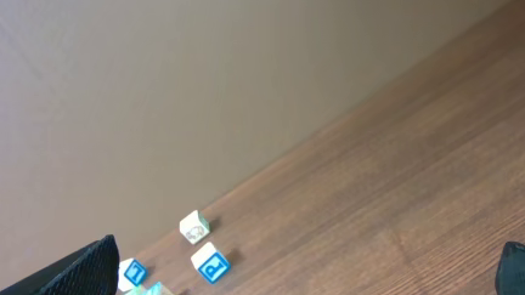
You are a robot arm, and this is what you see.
[request] What two moves in the plane perpendicular to the gripper's axis would put the TCP in line with the cube at pixel (209,262)?
1) left: 11.4 centimetres, then down: 27.0 centimetres 2) left: 11.4 centimetres, then up: 27.0 centimetres 3) right: 11.4 centimetres, then up: 27.0 centimetres 4) right: 11.4 centimetres, then down: 27.0 centimetres
[reply] 1
[request] Tell me whether the jaws would still fall short of the cube at pixel (209,262) once pushed 60 centimetres along their axis.
1) No 2) Yes
[reply] 1
